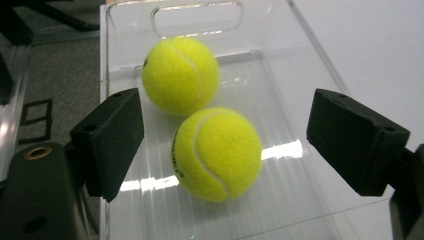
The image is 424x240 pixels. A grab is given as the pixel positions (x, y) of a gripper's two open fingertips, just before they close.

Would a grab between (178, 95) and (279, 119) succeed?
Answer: No

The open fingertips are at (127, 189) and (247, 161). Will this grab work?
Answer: No

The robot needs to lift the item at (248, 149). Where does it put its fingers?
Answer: [[159, 144], [272, 174]]

